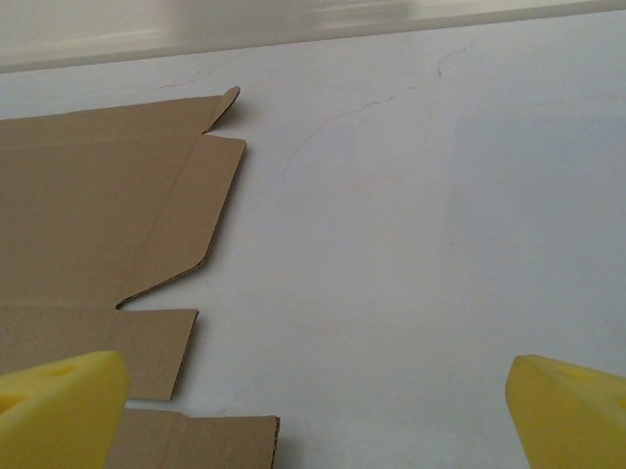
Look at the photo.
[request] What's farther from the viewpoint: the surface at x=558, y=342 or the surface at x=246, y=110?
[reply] surface at x=246, y=110
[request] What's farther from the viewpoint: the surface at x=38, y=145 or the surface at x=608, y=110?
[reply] surface at x=38, y=145
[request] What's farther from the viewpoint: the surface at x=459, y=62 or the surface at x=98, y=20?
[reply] surface at x=98, y=20
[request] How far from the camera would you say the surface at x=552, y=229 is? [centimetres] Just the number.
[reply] 19.4
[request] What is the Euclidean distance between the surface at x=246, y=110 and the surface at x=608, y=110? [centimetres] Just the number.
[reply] 25.6
